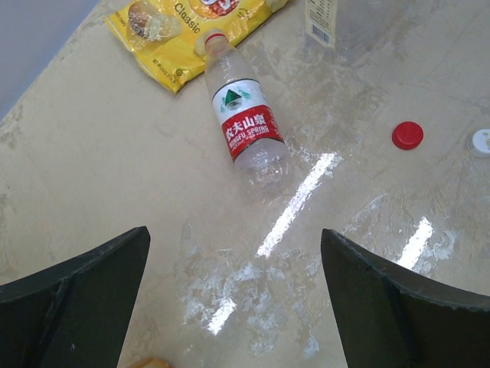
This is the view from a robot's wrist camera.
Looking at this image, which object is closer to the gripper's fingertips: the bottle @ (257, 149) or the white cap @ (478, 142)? The bottle.
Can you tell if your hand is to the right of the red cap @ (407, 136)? No.
